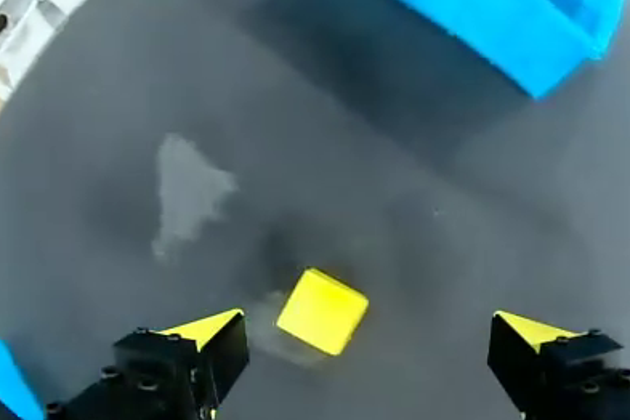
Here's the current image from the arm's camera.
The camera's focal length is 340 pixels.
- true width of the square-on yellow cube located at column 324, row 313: 32 millimeters
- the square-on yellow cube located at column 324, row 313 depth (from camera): 142 millimeters
